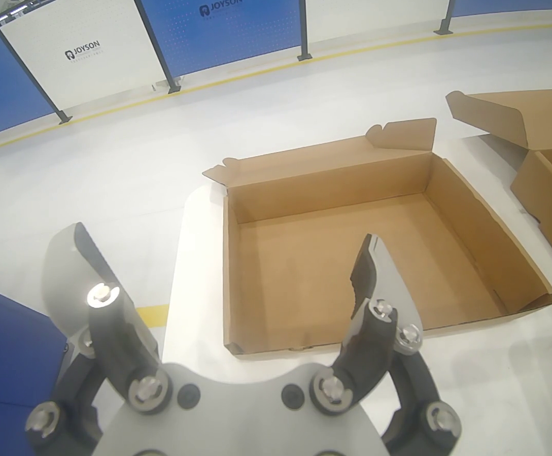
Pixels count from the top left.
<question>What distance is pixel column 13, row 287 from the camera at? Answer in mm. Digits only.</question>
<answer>1257</answer>
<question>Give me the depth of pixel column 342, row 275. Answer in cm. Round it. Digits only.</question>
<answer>34</answer>
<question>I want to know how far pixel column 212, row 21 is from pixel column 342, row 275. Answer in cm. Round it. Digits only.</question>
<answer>291</answer>
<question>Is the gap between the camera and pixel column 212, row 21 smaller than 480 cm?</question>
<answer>Yes.</answer>
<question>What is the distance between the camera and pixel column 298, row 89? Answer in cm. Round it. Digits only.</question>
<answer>222</answer>
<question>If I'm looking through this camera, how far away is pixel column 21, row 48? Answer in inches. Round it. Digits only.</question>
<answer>80</answer>
